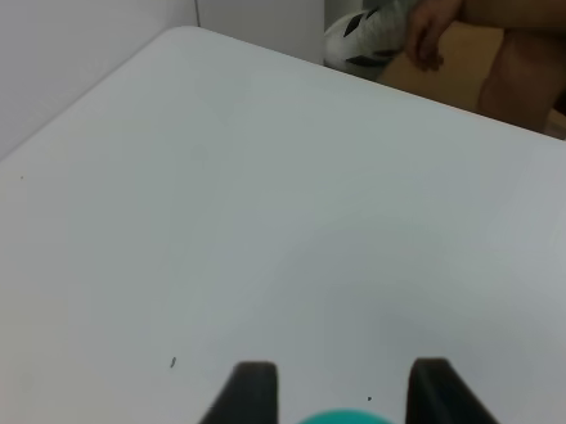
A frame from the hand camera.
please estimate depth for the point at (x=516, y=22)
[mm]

The depth is 1015 mm.

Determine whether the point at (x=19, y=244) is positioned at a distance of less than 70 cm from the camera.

yes

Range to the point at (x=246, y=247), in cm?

52.9 cm, roughly.

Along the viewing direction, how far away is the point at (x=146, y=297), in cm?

49.2 cm, roughly.

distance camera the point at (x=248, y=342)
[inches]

Its depth is about 18.5 in.

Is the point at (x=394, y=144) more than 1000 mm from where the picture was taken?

no

